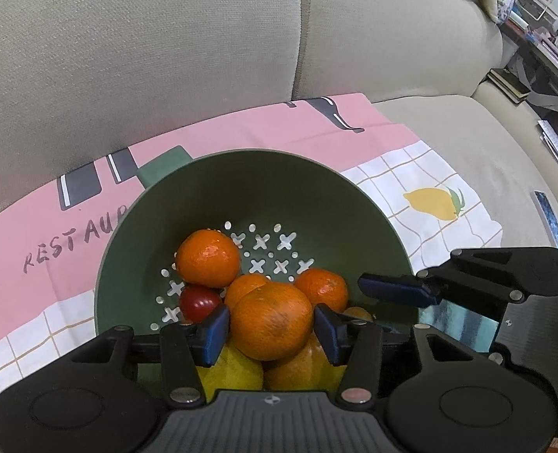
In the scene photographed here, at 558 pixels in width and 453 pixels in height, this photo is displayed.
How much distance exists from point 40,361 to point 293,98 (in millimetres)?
399

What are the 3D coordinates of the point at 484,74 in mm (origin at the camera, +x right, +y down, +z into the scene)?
(652, -492, 657)

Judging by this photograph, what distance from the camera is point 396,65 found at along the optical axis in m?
0.425

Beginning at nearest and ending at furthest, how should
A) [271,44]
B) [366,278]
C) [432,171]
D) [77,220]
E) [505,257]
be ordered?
[505,257]
[366,278]
[77,220]
[271,44]
[432,171]

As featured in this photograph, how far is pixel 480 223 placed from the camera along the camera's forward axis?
11.44 inches

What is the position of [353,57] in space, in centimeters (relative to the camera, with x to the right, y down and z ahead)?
(10.9, -24.9, 36.5)

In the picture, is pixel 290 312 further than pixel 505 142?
No

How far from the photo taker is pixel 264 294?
0.455ft

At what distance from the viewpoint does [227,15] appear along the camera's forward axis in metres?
0.237

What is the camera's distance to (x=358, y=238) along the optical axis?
0.208 m

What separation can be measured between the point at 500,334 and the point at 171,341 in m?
0.131

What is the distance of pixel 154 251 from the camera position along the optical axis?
179mm

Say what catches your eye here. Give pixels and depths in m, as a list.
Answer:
- green bowl (309, 184): 0.202 m
- yellow fruit (231, 370): 0.144 m
- big orange (272, 320): 0.130 m
- beige sofa (153, 59): 0.225 m
- small red fruit (200, 302): 0.187 m

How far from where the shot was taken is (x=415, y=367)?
71 mm

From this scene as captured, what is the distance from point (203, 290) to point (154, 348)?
0.347 feet

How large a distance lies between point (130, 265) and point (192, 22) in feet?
0.765

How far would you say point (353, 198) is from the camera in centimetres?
19.7

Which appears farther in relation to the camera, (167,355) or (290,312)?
(290,312)
